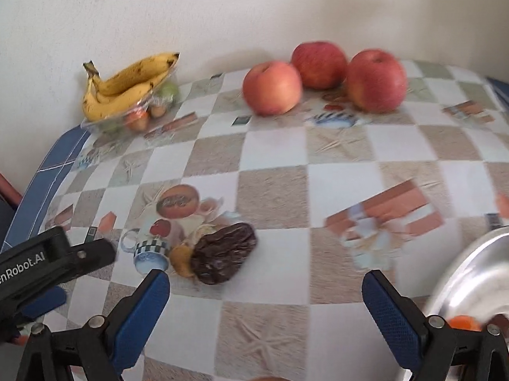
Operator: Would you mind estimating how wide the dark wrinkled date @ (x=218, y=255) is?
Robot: 3.4 centimetres
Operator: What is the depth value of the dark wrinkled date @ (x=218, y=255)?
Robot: 15.9 centimetres
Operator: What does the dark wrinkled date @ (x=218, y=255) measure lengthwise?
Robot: 5.2 centimetres
